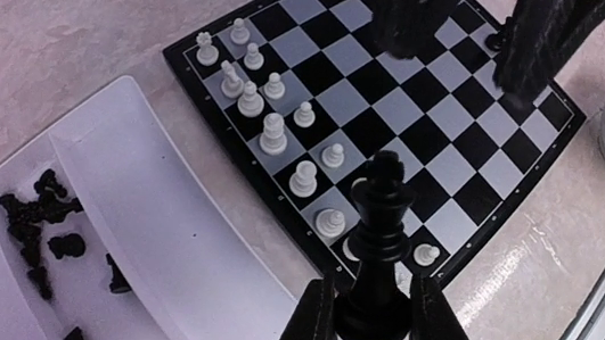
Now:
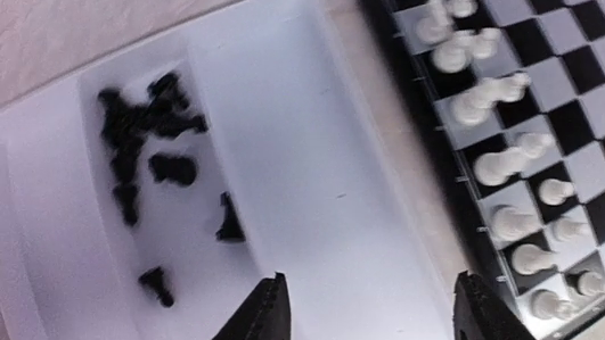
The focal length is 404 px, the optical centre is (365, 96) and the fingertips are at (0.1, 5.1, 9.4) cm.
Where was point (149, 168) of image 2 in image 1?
[50, 249]
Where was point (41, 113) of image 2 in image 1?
out of view
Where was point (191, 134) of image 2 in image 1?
[74, 214]
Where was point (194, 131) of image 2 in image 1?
[74, 211]
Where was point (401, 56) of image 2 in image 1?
[215, 113]
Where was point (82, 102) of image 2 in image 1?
out of view
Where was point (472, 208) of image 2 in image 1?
[297, 218]
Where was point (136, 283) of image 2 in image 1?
out of view
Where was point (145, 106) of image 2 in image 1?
[35, 200]
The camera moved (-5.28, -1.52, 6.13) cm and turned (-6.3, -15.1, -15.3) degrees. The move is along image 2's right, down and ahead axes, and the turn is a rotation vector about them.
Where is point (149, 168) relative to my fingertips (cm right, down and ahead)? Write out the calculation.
In image 1: (50, 249)
Lens distortion: too large to triangulate
Depth ~ 22.2 cm
Right of the camera ~ -13.4 cm
Down from the camera ~ 4.5 cm
From the fingertips = (right, down, depth) - fingertips = (-13.4, 4.5, 22.2) - (0.1, 5.1, 9.4) = (-13.5, -0.6, 12.8) cm
Between the fingers? no
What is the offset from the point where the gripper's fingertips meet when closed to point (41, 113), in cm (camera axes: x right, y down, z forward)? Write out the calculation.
In image 1: out of view, so can't triangulate
Depth ~ 21.2 cm
Right of the camera ~ -22.1 cm
Down from the camera ~ 1.1 cm
From the fingertips = (right, down, depth) - fingertips = (-22.1, 1.1, 21.2) - (0.1, 5.1, 9.4) = (-22.2, -4.0, 11.8) cm
Between the fingers? no
